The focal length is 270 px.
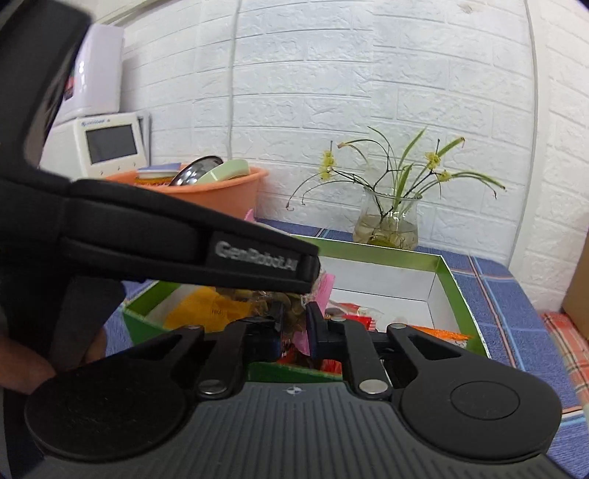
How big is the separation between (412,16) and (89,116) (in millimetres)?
810

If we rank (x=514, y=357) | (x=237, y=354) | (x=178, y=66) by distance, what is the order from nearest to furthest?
(x=237, y=354)
(x=514, y=357)
(x=178, y=66)

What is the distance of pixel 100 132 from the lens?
0.543 meters

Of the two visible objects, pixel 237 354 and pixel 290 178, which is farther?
pixel 290 178

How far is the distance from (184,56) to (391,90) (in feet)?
1.733

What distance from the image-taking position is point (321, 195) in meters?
0.569

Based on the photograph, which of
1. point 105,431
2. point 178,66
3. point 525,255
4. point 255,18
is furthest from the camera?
point 178,66

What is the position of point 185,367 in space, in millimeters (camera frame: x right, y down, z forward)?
(-31, 36, 66)

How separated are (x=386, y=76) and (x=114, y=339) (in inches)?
23.23

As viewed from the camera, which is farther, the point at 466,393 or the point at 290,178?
the point at 290,178

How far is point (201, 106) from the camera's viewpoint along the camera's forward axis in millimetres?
599

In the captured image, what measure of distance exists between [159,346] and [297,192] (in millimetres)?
533

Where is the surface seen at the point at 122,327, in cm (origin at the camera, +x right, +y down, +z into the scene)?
(-19.2, 9.8, 25.1)

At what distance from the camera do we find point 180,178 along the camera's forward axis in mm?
397

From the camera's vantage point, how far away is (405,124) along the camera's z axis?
0.457 m

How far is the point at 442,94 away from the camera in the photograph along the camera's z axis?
1.340 ft

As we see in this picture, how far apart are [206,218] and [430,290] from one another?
0.327 m

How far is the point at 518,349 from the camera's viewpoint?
227 millimetres

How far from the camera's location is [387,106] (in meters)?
0.458

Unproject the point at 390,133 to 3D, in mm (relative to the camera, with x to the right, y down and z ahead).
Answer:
(181, -202, 474)

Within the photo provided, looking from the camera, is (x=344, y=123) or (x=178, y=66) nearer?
(x=344, y=123)

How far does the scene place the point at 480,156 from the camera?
41.8 centimetres

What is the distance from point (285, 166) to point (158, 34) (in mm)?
588
